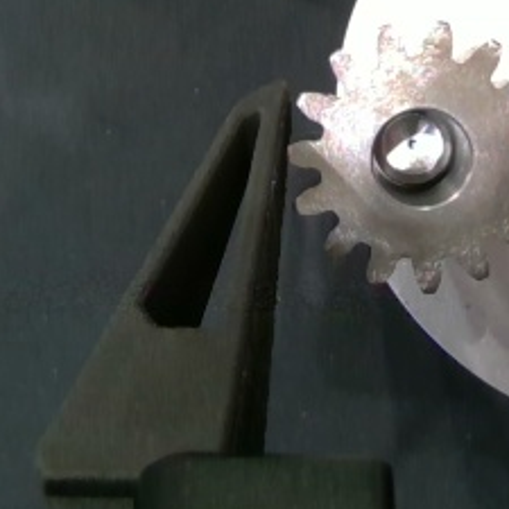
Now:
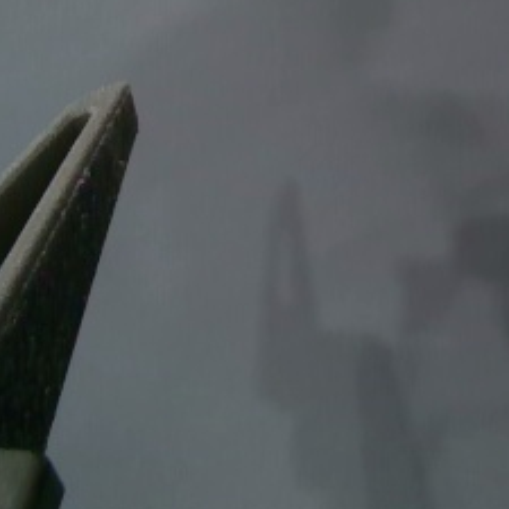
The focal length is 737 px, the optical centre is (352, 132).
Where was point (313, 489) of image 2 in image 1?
out of view
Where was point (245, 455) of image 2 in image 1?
out of view
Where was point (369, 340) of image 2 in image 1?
out of view
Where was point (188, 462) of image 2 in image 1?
out of view
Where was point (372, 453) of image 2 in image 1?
out of view
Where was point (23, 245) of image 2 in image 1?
on the gripper
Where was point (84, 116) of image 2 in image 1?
on the gripper
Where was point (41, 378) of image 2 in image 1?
on the gripper
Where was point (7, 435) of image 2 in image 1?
on the gripper
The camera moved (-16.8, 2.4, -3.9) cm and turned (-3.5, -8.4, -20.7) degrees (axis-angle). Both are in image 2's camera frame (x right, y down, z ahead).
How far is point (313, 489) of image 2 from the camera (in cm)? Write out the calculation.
In image 1: out of view, so can't triangulate
Depth ≈ 22.1 cm
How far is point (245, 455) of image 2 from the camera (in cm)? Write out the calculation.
In image 1: out of view, so can't triangulate
Depth ≈ 22.6 cm
